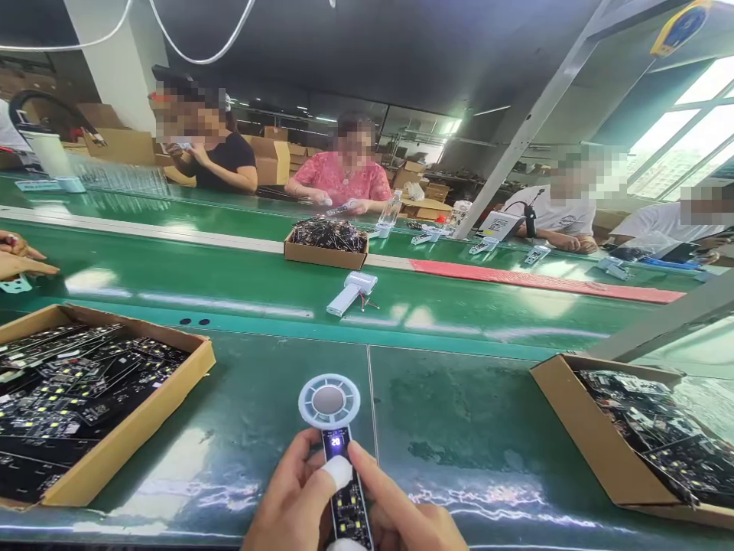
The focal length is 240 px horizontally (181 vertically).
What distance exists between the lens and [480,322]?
1.775ft

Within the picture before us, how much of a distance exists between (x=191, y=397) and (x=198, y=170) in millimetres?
1558

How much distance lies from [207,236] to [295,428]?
0.621 metres

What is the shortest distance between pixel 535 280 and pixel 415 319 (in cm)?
55.1

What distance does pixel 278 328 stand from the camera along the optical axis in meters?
0.393

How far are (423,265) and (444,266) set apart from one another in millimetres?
79

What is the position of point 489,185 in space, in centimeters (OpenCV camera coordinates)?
(43.5, -42.9, 92.0)

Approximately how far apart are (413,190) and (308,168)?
2.549m

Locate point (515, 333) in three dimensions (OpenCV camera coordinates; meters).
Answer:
(0.305, 0.160, 0.537)

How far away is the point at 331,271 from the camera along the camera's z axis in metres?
0.631

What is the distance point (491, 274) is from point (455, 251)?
0.470 metres

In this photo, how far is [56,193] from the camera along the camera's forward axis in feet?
2.343

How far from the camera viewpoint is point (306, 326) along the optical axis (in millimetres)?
412

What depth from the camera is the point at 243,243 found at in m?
0.605

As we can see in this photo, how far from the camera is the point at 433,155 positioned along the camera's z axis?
291.88 inches

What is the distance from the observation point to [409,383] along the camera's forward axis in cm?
35.1

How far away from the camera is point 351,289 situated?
1.621 feet

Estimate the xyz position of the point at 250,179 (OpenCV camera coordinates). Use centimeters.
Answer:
(-57.7, -63.0, 112.9)
